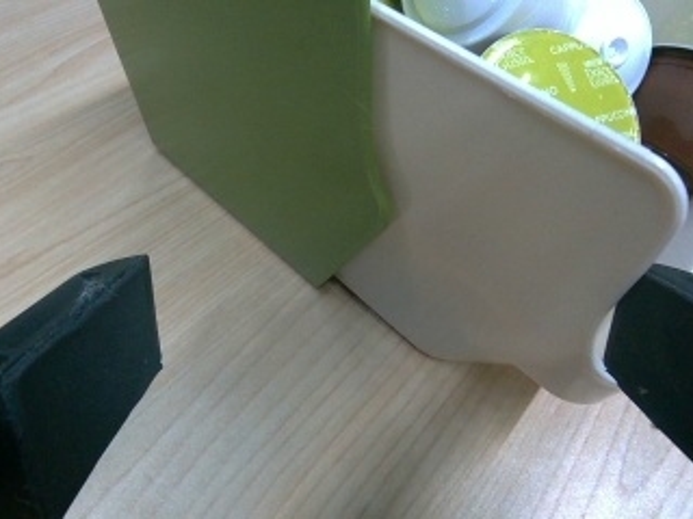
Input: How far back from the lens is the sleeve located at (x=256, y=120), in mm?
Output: 144
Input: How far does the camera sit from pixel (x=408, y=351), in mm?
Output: 174
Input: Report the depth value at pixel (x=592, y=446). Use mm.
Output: 155
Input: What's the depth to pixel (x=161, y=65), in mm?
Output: 170
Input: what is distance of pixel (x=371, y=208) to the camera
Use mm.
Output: 128
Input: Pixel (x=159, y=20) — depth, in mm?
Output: 151
